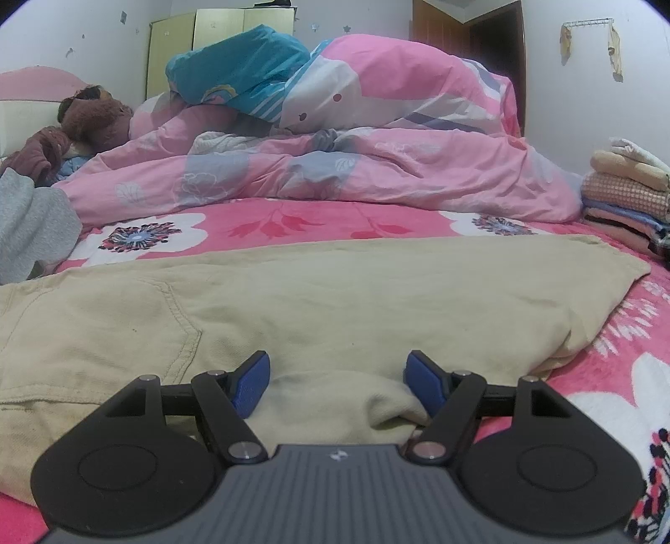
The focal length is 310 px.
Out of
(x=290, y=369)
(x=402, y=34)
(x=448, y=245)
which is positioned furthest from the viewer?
(x=402, y=34)

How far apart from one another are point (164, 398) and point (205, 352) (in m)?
0.07

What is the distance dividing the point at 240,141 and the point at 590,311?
78.0cm

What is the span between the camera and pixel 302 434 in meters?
0.11

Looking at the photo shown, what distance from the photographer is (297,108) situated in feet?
2.16

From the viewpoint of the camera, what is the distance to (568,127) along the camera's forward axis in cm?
135.8

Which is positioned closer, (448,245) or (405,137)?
(448,245)

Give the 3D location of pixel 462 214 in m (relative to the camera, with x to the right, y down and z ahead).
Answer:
(0.241, -0.139, 0.559)

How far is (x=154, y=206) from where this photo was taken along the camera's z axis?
47.6 cm

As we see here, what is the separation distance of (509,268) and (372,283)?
155 millimetres

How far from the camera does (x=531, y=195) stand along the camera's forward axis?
0.60 metres

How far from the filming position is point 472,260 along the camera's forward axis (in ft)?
0.99

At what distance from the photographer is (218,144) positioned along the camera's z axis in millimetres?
673

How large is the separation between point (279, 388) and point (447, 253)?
9.82 inches

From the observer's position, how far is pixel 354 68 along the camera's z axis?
632mm

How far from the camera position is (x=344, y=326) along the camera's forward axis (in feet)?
0.60

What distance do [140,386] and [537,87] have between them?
2.47 m

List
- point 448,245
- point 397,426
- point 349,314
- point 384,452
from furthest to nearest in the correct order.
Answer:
point 448,245
point 349,314
point 397,426
point 384,452

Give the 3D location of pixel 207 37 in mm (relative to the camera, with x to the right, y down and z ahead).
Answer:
(-856, -1649, 1447)

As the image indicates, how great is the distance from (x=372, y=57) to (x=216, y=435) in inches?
33.14

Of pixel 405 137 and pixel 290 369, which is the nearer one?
pixel 290 369

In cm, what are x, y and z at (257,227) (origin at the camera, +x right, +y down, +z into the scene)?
(-11.6, -8.7, 44.2)

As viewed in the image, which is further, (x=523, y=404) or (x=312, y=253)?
(x=312, y=253)
